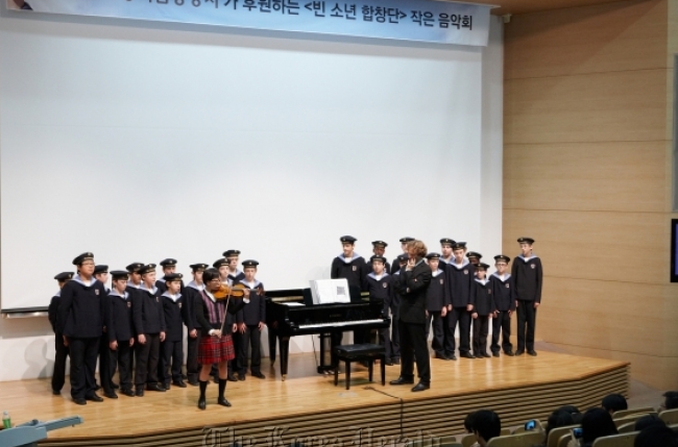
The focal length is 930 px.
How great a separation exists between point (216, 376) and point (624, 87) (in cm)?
598

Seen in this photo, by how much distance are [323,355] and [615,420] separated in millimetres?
4097

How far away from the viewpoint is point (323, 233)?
36.4ft

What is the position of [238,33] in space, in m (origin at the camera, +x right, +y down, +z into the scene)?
(-1.14, -2.15, 10.48)

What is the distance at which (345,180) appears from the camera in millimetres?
11216

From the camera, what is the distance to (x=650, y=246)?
11062 millimetres

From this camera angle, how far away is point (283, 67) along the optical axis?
1077 centimetres

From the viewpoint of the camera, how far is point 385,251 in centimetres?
1149

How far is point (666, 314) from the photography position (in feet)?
36.1

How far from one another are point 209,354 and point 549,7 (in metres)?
6.55

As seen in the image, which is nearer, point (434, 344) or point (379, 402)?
point (379, 402)

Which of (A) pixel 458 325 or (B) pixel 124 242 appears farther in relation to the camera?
(A) pixel 458 325

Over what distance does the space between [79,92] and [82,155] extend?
67 cm

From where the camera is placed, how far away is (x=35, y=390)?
29.6ft

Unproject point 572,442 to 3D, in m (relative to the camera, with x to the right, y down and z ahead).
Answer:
(1.40, 1.31, 5.61)

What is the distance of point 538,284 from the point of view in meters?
10.7

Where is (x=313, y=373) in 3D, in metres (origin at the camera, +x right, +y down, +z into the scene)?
(-0.27, 1.59, 9.86)

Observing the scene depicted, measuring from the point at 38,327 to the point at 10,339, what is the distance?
0.29 m

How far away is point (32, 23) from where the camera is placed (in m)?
9.36

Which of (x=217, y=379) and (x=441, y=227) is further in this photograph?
(x=441, y=227)

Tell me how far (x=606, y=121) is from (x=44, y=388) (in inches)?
284
